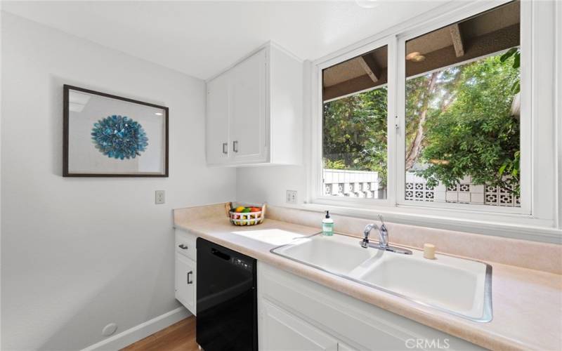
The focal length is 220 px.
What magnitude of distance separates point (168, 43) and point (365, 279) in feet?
6.20

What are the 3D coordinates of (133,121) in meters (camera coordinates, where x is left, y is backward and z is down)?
(1.11, -1.67, -0.40)

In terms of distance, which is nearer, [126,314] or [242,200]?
[126,314]

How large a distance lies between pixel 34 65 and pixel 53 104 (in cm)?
23

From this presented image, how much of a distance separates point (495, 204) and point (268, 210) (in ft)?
5.10

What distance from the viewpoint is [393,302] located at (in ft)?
2.41

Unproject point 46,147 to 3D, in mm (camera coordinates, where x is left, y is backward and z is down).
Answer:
(1427, -1352, -173)

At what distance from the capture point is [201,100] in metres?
2.12

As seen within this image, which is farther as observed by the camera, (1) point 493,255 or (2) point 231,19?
(2) point 231,19

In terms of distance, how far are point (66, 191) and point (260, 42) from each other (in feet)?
5.26

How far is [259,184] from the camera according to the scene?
2.17 m

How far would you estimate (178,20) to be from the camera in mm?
1319

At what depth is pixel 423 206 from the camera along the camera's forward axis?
134cm

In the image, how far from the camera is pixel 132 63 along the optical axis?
1.70 meters

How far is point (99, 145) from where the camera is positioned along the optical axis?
59.9 inches

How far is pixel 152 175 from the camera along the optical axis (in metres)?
1.77

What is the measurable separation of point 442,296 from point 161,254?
6.31 feet

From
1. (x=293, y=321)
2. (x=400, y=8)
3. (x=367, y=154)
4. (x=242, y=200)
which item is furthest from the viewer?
(x=242, y=200)

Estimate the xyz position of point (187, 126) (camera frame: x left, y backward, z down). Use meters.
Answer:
(0.84, -2.01, -0.45)

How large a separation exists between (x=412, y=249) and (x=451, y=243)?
18 cm

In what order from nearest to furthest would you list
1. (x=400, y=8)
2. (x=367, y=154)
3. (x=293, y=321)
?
(x=293, y=321)
(x=400, y=8)
(x=367, y=154)

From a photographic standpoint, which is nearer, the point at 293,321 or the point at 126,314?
the point at 293,321

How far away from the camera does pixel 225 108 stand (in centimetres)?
192
